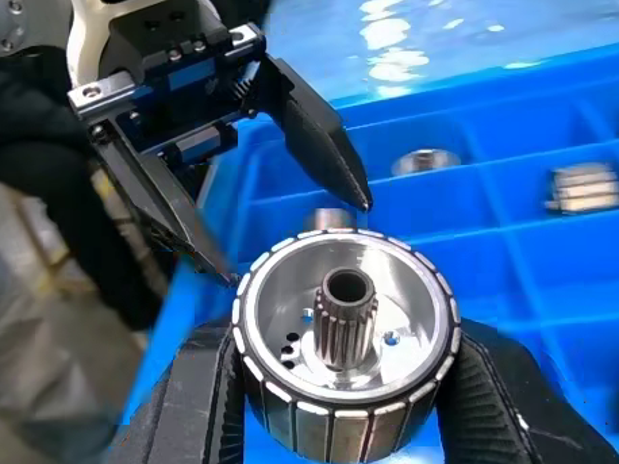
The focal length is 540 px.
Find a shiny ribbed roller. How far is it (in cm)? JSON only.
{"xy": [342, 341], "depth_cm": 7.9}
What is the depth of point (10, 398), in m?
0.827
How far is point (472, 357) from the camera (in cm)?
7.8
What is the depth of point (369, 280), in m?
0.079
